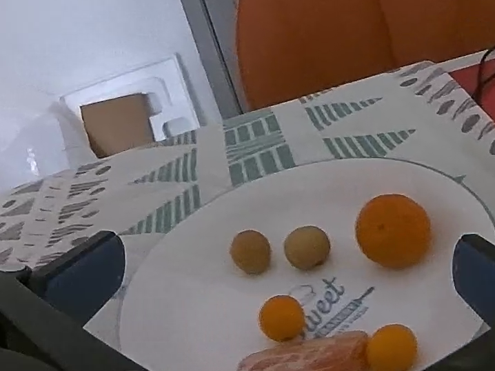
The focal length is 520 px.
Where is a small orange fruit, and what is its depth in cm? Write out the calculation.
Location: (391, 225)
Edges: (356, 231), (431, 231)
Span in the image = 431 - 356 = 75 px
Actual span ~ 4.2 cm
Depth = focal length * actual span / span in the image = 520 * 4.2 / 75 = 29.1 cm
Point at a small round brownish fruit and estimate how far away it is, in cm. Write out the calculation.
Location: (307, 247)
Edges: (286, 258), (327, 237)
Span in the image = sqrt((327 - 286)**2 + (258 - 237)**2) = 46 px
Actual span ~ 2.7 cm
Depth = focal length * actual span / span in the image = 520 * 2.7 / 46 = 30.5 cm
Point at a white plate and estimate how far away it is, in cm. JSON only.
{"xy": [188, 307], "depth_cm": 28.1}
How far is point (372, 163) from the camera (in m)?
0.326
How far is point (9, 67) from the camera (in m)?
1.667
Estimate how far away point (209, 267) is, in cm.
31.0
